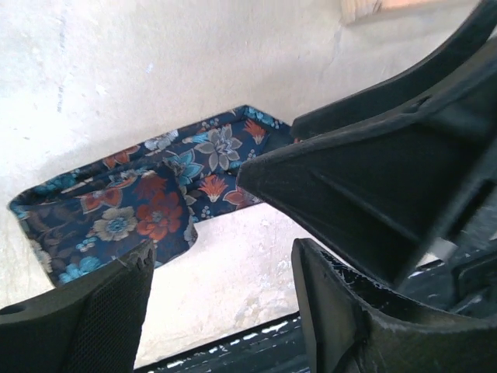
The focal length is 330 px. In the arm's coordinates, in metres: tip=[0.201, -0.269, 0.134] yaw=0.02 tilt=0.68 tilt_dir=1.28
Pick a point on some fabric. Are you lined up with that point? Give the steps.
Fabric: pixel (136, 197)
Where the gripper would land, going straight down: (200, 194)
Error right in the image ≈ -0.044 m
Error up in the image ≈ 0.009 m
Image right, in the arm's axes = (cos(yaw), sin(yaw)) = (cos(0.02), sin(0.02)) = (1.000, 0.020)
Image up, in the arm's axes = (-sin(yaw), cos(yaw)) = (-0.020, 1.000)
Move = error right · image right + error up · image up = -0.044 · (1.000, 0.020) + 0.009 · (-0.020, 1.000) = (-0.044, 0.008) m
New position = tip + move = (0.201, -0.269) + (-0.044, 0.008) = (0.157, -0.261) m
Length of the move = √((-0.044)² + 0.008²) = 0.045 m
Lined up (within 0.02 m)? 0.045 ≥ 0.02, so no
